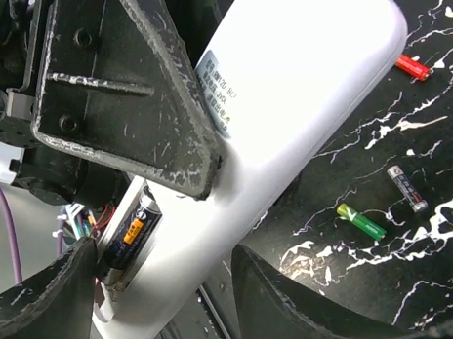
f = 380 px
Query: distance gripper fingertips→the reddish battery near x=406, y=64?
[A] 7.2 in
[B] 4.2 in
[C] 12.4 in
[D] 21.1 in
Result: [C] 12.4 in
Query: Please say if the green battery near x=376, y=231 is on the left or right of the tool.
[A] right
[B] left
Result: [A] right
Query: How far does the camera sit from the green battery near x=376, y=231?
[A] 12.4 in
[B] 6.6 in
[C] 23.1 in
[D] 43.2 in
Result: [A] 12.4 in
